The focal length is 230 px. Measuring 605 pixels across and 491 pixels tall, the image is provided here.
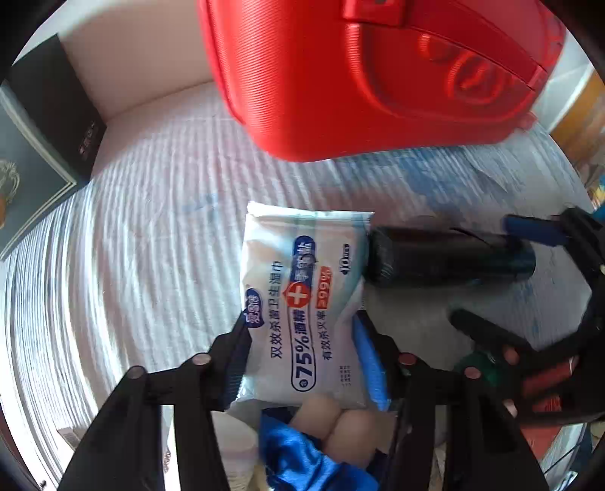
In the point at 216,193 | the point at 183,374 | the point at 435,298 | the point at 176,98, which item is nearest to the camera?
the point at 183,374

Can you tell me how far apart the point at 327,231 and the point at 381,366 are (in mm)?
67

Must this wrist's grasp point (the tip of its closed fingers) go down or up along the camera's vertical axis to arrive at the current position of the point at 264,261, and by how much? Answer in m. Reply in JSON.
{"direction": "up", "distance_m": 0.031}

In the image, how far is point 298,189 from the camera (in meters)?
0.169

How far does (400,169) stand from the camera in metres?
0.181

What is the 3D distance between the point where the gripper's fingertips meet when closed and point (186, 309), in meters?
0.074

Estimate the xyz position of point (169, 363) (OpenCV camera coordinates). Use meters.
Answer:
(-0.087, 0.071, 0.121)

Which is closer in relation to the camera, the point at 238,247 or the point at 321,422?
the point at 321,422

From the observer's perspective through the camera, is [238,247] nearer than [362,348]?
No

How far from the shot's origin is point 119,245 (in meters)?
0.147

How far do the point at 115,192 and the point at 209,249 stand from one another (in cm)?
13.2

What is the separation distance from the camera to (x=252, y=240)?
11.3cm

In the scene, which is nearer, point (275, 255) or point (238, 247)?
point (275, 255)

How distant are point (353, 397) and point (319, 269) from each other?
0.065 metres

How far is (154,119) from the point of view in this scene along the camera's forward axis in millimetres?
201

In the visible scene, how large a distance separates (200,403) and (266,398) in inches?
1.94

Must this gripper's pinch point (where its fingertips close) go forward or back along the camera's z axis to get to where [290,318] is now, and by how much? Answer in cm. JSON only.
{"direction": "back", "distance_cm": 2.7}

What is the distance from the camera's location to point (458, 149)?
0.197m

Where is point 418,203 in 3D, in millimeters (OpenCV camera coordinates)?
(95, -42, 169)

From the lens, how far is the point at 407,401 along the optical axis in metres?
0.052

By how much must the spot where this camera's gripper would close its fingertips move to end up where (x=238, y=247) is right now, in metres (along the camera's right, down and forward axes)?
(-0.042, -0.039, 0.020)

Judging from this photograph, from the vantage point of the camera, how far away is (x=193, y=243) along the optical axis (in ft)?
0.496

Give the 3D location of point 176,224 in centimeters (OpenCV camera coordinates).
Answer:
(-9.4, -2.2, 15.5)

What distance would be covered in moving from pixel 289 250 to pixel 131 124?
28.3cm

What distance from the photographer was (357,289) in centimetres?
11.2

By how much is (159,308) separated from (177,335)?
2.3 cm

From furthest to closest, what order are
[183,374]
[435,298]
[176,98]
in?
[176,98], [435,298], [183,374]
